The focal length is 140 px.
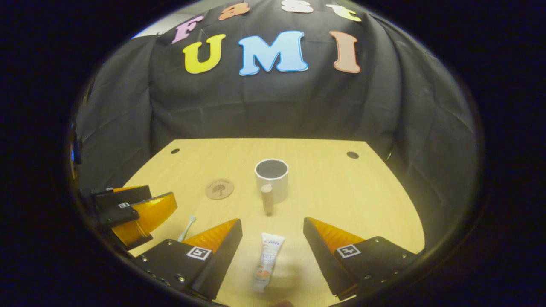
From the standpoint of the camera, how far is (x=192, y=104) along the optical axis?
713 millimetres

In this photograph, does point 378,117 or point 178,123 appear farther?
point 178,123

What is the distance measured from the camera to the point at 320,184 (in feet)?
1.243

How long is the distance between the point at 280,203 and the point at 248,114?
59.0cm

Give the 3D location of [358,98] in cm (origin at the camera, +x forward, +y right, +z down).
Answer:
(55.9, 44.8, -35.1)

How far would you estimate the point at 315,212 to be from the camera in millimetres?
293

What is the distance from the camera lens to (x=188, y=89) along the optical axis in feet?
2.139

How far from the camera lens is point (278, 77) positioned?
1.922ft

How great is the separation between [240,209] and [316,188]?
215 mm

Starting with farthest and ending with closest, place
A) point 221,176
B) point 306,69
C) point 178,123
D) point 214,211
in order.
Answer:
1. point 178,123
2. point 306,69
3. point 221,176
4. point 214,211

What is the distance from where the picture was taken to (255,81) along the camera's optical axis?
2.015 ft

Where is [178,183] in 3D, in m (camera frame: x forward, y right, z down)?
(0.386, -0.331, 0.104)

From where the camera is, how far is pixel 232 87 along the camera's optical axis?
649 millimetres

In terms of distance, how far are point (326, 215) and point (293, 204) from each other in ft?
0.294

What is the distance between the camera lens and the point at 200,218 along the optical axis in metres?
0.276

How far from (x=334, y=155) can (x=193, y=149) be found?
2.188ft

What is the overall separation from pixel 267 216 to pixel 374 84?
83.8 centimetres

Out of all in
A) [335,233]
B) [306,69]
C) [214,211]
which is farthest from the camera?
[306,69]

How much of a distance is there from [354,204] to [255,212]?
0.852 ft

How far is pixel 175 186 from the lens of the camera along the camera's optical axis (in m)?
0.369

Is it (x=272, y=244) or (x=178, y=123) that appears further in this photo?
(x=178, y=123)

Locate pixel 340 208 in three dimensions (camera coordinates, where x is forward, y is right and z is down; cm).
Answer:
(29.4, 16.6, 14.7)

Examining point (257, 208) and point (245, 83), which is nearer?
point (257, 208)
